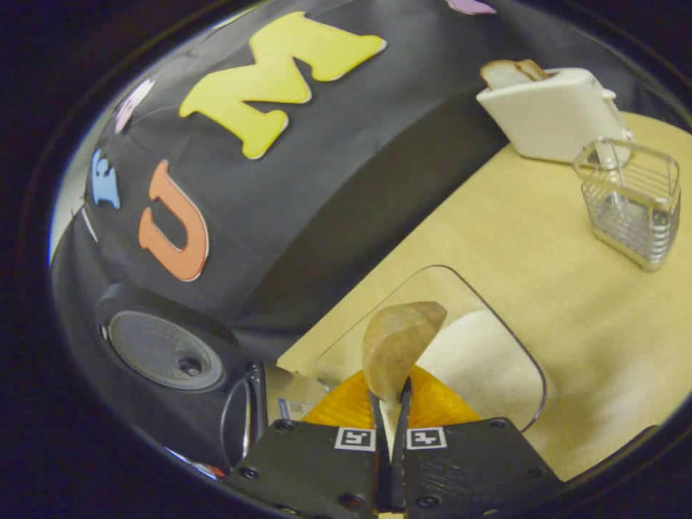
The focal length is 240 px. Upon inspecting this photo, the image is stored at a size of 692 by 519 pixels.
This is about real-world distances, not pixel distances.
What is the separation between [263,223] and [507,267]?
1.464ft

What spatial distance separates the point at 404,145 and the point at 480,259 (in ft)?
0.865

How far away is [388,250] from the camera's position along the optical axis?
1.684 ft

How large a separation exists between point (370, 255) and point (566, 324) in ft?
1.364

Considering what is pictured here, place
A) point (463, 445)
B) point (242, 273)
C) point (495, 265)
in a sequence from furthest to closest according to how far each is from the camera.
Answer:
point (242, 273), point (495, 265), point (463, 445)

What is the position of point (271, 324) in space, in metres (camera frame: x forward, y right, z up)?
(0.629, -0.217, -0.199)

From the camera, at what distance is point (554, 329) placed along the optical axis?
5.65 inches

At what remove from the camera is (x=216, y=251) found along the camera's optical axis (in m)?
0.512

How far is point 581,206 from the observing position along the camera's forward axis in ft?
0.578

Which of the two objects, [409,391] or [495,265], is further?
[495,265]

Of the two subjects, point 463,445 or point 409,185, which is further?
point 409,185

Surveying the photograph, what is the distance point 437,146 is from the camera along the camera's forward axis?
0.372 m

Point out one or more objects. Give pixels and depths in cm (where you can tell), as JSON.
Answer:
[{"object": "rice cooker", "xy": [245, 411]}, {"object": "white toaster", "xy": [548, 115]}, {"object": "table", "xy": [561, 288], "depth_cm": 15.7}, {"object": "wooden spoon", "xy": [395, 346]}, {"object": "clear rice container", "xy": [476, 303]}, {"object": "wire chopstick holder", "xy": [631, 202]}]

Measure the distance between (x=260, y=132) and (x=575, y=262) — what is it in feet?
1.736

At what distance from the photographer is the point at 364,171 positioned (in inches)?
16.06

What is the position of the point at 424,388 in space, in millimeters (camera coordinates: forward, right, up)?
(98, 37, -73)

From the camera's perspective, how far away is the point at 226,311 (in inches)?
23.34

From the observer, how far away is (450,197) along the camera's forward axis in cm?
43.4
